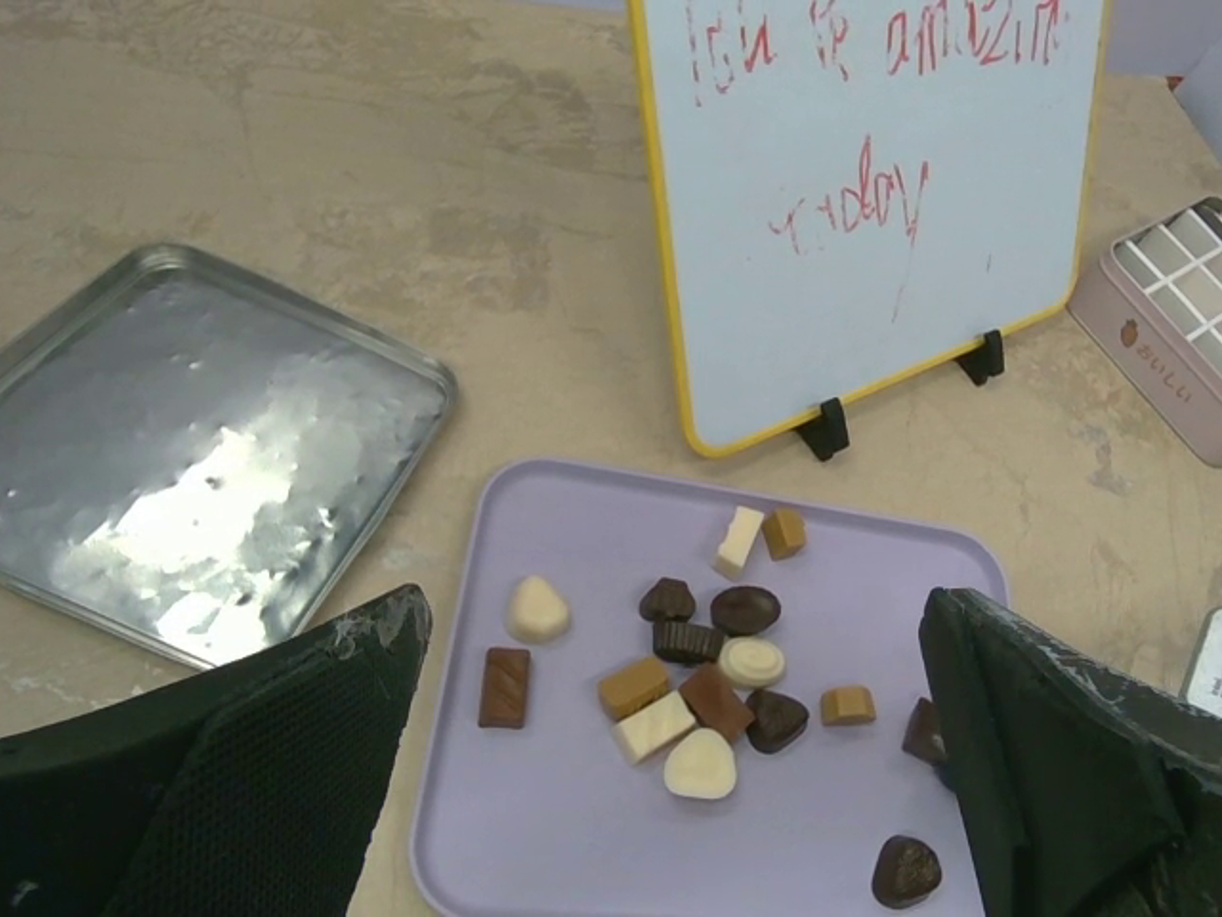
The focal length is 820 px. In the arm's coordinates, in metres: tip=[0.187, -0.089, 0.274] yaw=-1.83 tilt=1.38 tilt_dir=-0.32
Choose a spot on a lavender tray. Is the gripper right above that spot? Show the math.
Lavender tray: at (545, 841)
Where the gripper would land: (553, 815)
Gap right in the image ≈ -0.003 m
Gap up in the image ≈ -0.010 m
Image right, in the arm's axes = (cos(yaw), sin(yaw)) = (cos(-1.83), sin(-1.83)) = (-0.256, -0.967)
Image up, in the arm's axes = (-sin(yaw), cos(yaw)) = (0.967, -0.256)
Move = gap right · image right + gap up · image up = -0.003 · (-0.256, -0.967) + (-0.010) · (0.967, -0.256) = (-0.009, 0.005) m
Goal = tip + move = (0.187, -0.089) + (-0.009, 0.005) = (0.178, -0.084) m
Distance to move = √((-0.009)² + 0.005²) = 0.010 m
Lined up (within 0.02 m)? 0.010 < 0.02, so yes
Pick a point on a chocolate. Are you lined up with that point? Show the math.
Chocolate: at (697, 686)
Where the gripper would land: (553, 815)
Gap right in the image ≈ 0.061 m
Gap up in the image ≈ 0.059 m
Image right, in the arm's axes = (cos(yaw), sin(yaw)) = (cos(-1.83), sin(-1.83)) = (-0.256, -0.967)
Image up, in the arm's axes = (-sin(yaw), cos(yaw)) = (0.967, -0.256)
Move = gap right · image right + gap up · image up = 0.061 · (-0.256, -0.967) + 0.059 · (0.967, -0.256) = (0.041, -0.074) m
Goal = tip + move = (0.187, -0.089) + (0.041, -0.074) = (0.228, -0.163) m
Distance to move = √(0.041² + (-0.074)²) = 0.085 m
Lined up (within 0.02 m)? 0.085 ≥ 0.02, so no
